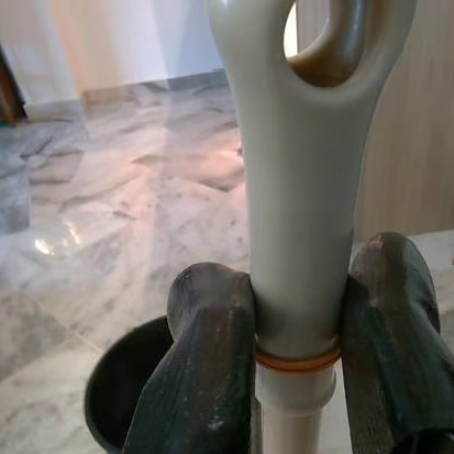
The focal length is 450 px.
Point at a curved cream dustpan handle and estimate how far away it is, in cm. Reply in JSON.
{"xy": [307, 107], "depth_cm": 6.5}
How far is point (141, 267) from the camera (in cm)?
138.1
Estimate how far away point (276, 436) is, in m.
0.123
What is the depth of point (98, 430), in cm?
65.6
